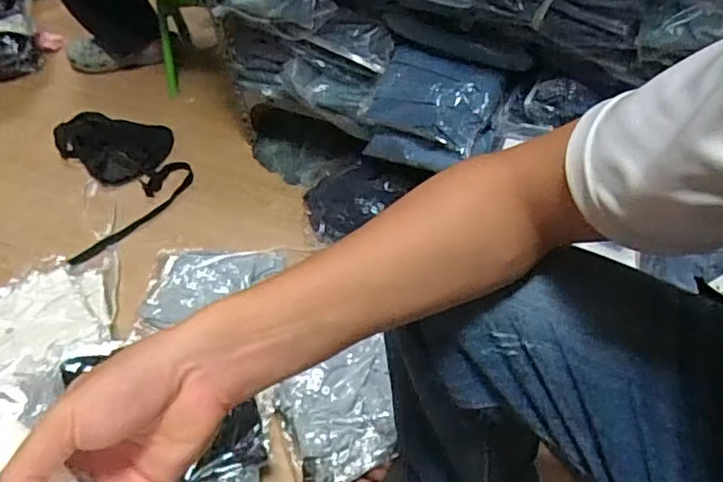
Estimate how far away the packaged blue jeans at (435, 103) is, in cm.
93.9
